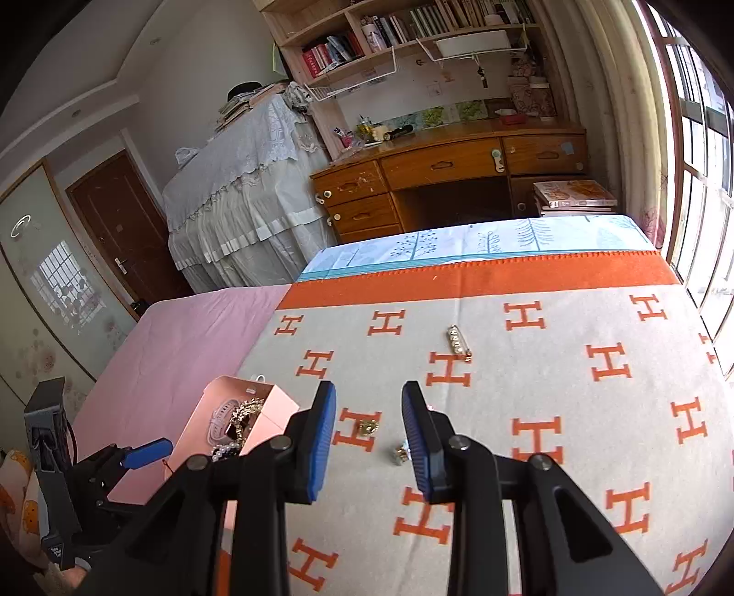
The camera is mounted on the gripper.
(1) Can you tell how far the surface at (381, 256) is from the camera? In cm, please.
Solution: 50.0 cm
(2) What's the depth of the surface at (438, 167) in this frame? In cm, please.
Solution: 94.8 cm
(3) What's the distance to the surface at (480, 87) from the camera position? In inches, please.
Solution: 38.6 in
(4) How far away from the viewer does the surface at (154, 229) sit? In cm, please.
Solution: 242.4 cm
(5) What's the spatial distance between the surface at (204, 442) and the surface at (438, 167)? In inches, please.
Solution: 43.2 in
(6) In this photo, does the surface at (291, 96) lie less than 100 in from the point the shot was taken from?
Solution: yes
